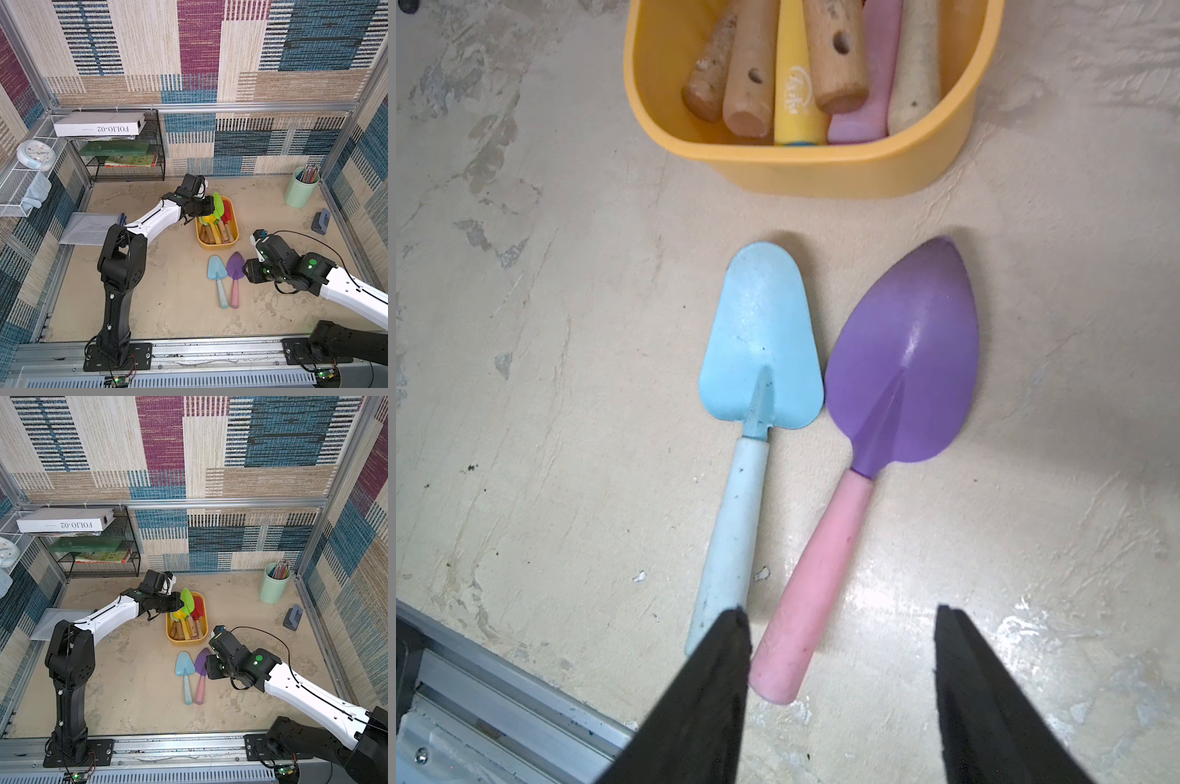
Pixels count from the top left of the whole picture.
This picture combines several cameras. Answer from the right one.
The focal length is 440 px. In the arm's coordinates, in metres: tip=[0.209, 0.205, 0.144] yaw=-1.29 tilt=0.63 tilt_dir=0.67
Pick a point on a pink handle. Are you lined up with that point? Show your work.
Pink handle: pixel (815, 589)
Where the gripper would land if it went straight down: (911, 527)
Error right in the image ~ -0.043 m
Error up in the image ~ -0.025 m
Image right, in the arm's axes = (cos(yaw), sin(yaw)) = (cos(-1.29), sin(-1.29)) = (0.277, -0.961)
Image up, in the arm's axes = (-sin(yaw), cos(yaw)) = (0.961, 0.277)
Move = error right * image right + error up * image up = -0.043 * (0.277, -0.961) + (-0.025) * (0.961, 0.277) = (-0.036, 0.034) m
Target = tip + move = (0.209, 0.205) + (-0.036, 0.034) = (0.173, 0.239) m
Distance to move = sqrt((-0.036)**2 + 0.034**2) = 0.050 m
Lined up (within 0.02 m)? 0.050 >= 0.02, so no
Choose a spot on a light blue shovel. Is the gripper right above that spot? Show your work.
Light blue shovel: pixel (763, 341)
Where the gripper would land if it went straight down: (911, 527)
Error right in the image ~ -0.080 m
Error up in the image ~ 0.092 m
Image right, in the arm's axes = (cos(yaw), sin(yaw)) = (cos(-1.29), sin(-1.29)) = (0.277, -0.961)
Image up, in the arm's axes = (-sin(yaw), cos(yaw)) = (0.961, 0.277)
Move = error right * image right + error up * image up = -0.080 * (0.277, -0.961) + 0.092 * (0.961, 0.277) = (0.066, 0.102) m
Target = tip + move = (0.209, 0.205) + (0.066, 0.102) = (0.275, 0.307) m
Distance to move = sqrt(0.066**2 + 0.102**2) = 0.121 m
Lined up (within 0.02 m)? 0.121 >= 0.02, so no
